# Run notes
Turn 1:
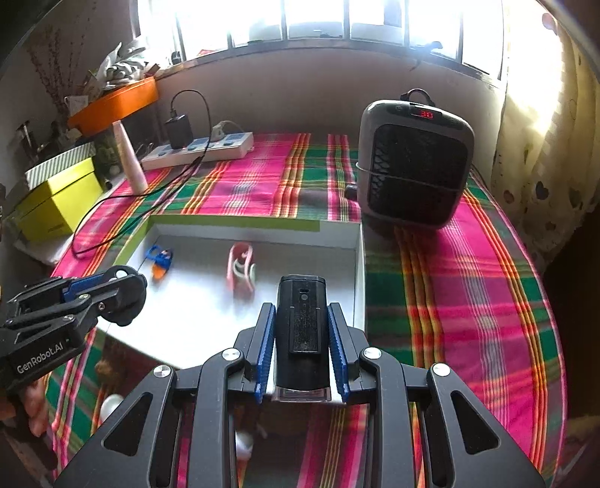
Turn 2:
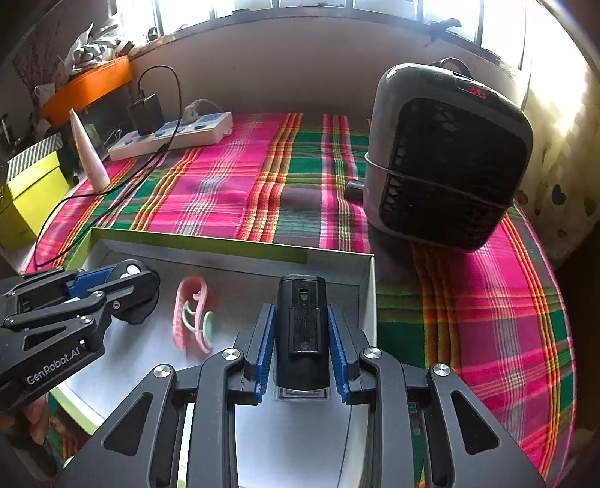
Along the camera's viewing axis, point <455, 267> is 15.9 centimetres out.
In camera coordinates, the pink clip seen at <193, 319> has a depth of 12.7 centimetres.
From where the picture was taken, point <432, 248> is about 16.9 centimetres away.
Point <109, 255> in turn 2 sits 17.2 centimetres from the camera.
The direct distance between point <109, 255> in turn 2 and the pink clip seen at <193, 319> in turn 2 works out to 13.6 centimetres.
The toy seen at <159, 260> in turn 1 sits 20.6 centimetres from the camera.
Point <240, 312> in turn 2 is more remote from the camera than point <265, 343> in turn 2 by 5.5 centimetres.
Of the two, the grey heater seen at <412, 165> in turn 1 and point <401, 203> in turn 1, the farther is point <401, 203> in turn 1.
